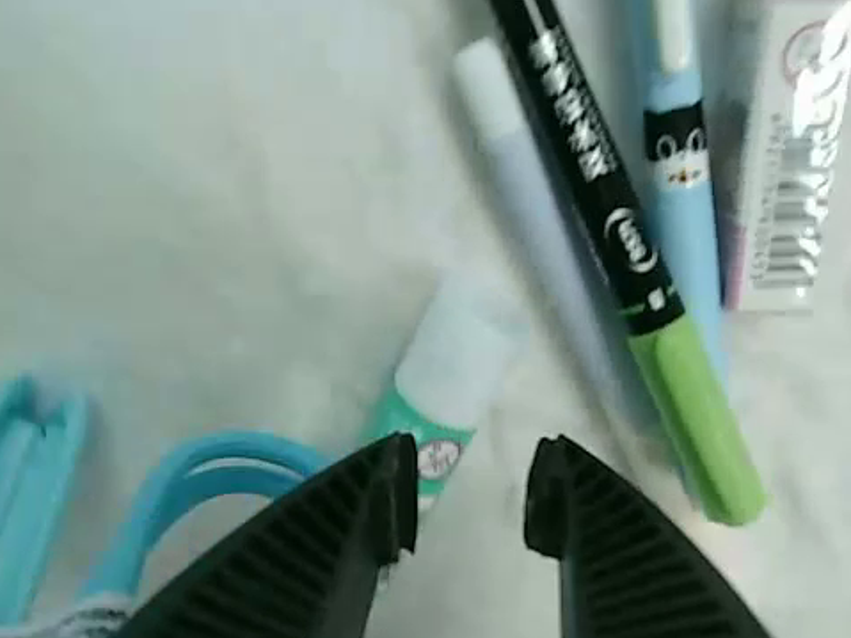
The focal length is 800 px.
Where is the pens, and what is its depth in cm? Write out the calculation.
Position in the image: (578, 192)
Edge pixels: (585, 232), (640, 208)
Span in the image = sqrt((640 - 585)^2 + (232 - 208)^2) = 60 px
True span ≈ 1.2 cm
Depth = focal length * true span / span in the image = 800 * 1.2 / 60 = 16.0 cm
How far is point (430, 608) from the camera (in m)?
0.209
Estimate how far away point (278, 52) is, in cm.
16.4
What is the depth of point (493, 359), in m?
0.172
